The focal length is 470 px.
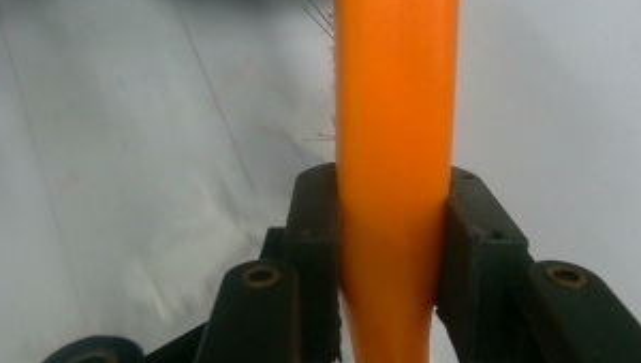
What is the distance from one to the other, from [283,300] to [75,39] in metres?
0.248

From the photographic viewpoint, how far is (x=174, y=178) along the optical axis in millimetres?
231

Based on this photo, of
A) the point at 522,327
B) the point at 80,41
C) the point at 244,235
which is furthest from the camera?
the point at 80,41

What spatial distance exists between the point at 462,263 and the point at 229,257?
0.152 metres

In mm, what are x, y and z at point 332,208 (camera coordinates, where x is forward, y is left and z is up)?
(88, -2, -5)

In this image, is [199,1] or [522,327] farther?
[199,1]

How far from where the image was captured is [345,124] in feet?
0.284

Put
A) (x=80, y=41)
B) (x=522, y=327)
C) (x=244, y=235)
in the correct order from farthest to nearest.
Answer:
(x=80, y=41) → (x=244, y=235) → (x=522, y=327)

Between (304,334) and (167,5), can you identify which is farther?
(167,5)

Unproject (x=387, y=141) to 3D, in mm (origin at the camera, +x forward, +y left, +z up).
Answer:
(85, -12, 7)

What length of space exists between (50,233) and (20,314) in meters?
0.037

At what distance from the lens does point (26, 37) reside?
25.9cm

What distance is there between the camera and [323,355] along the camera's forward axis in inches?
3.13

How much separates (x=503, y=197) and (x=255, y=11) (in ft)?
0.537

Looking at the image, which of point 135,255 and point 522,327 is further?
point 135,255

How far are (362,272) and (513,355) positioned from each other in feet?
0.100

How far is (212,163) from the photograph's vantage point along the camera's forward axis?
0.232 m

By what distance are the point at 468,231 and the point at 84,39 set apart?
9.88 inches

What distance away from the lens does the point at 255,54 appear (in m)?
0.248

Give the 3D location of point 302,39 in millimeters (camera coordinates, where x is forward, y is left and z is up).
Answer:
(250, 9, 76)

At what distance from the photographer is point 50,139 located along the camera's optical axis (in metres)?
0.241

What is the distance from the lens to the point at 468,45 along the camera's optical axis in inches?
9.53

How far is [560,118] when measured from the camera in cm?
22.7
